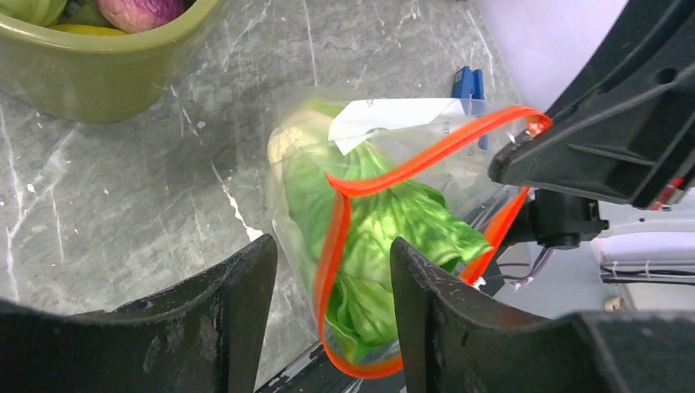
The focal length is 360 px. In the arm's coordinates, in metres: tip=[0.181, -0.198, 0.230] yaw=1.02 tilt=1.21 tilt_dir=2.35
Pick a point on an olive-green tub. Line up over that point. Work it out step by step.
Olive-green tub: pixel (93, 79)
Going straight down, the gripper lands at: (212, 266)
Offset right in the picture ~ -0.104 m
Offset up in the picture ~ 0.096 m
Picture right, in the arm's axes = (cos(yaw), sin(yaw)) = (cos(1.02), sin(1.02)) = (0.523, 0.852)
Picture up, in the arm's axes = (-sin(yaw), cos(yaw)) = (-0.852, 0.523)
Move = offset right * picture right + offset up * picture up = -0.104 * (0.523, 0.852) + 0.096 * (-0.852, 0.523) = (-0.136, -0.038) m
New position = tip + move = (0.181, -0.198) + (-0.136, -0.038) = (0.045, -0.236) m
Distance to move = sqrt((-0.136)**2 + (-0.038)**2) = 0.141 m
Lined up before the move (within 0.02 m)? 0.141 >= 0.02, so no
